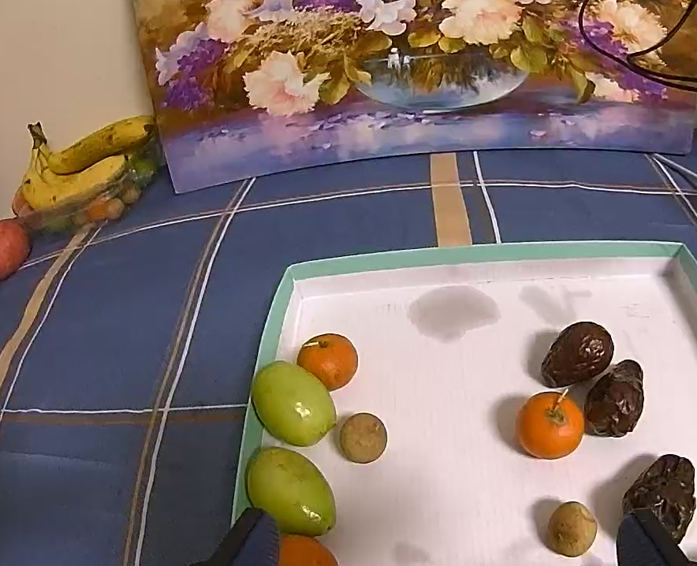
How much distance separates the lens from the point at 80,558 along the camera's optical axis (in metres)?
0.236

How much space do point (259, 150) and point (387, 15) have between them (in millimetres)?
191

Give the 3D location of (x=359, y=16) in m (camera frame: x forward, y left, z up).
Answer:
(0.426, 0.002, 0.263)

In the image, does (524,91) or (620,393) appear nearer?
(620,393)

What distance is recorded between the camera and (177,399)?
1.027ft

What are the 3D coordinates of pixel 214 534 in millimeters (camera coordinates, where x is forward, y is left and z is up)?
(235, 80, -133)

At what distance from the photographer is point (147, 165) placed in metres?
0.562

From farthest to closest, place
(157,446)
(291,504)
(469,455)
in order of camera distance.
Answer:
(157,446)
(469,455)
(291,504)

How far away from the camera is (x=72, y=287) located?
451mm

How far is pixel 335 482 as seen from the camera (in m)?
0.243

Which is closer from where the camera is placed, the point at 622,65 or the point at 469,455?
the point at 469,455

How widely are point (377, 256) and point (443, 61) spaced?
0.239 meters

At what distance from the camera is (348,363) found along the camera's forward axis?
27.7 centimetres

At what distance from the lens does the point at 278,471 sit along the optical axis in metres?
0.216

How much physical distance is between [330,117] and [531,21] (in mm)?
221

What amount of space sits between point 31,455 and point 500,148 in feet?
1.682

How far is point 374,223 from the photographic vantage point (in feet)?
1.321

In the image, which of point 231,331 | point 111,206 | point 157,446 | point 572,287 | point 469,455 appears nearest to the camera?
point 469,455

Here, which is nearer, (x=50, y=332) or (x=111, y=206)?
(x=50, y=332)

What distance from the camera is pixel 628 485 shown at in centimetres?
20.3

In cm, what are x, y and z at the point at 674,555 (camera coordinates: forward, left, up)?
(6.5, -6.0, -5.0)

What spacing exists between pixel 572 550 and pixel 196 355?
276 millimetres

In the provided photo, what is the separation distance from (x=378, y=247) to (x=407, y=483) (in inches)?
7.57
